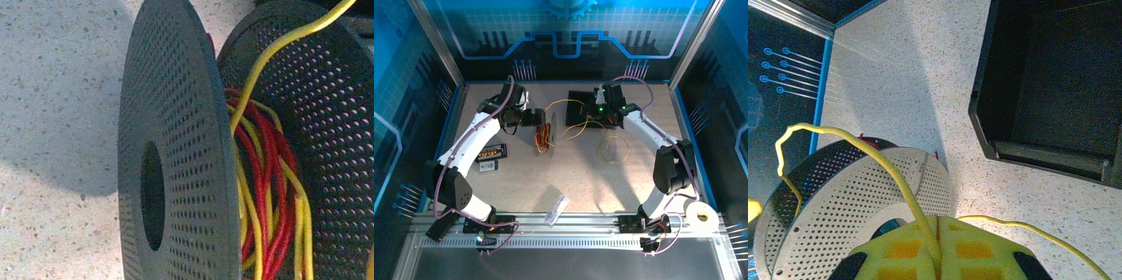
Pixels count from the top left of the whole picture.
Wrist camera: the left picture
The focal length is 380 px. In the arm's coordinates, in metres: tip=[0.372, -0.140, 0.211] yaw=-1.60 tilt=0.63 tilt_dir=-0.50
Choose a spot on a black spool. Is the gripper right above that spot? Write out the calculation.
Black spool: pixel (181, 176)
Spot straight below the gripper: (94, 183)
Offset right in the picture ≈ 0.014 m
Offset up in the picture ≈ 0.016 m
Picture right, in the arm's axes = (cos(yaw), sin(yaw)) = (cos(-1.60), sin(-1.60)) = (-0.029, -1.000)
Picture up, in the arm's axes = (-sin(yaw), cos(yaw)) = (1.000, -0.029)
Move = offset right × picture right + offset up × picture up = 0.014 × (-0.029, -1.000) + 0.016 × (1.000, -0.029) = (0.016, -0.014) m
Target = tip + move = (0.372, -0.140) + (0.016, -0.014) = (0.388, -0.154) m
Distance to move = √(0.016² + (-0.014)²) = 0.021 m
Lined up (within 0.02 m)? 0.021 ≥ 0.02, so no
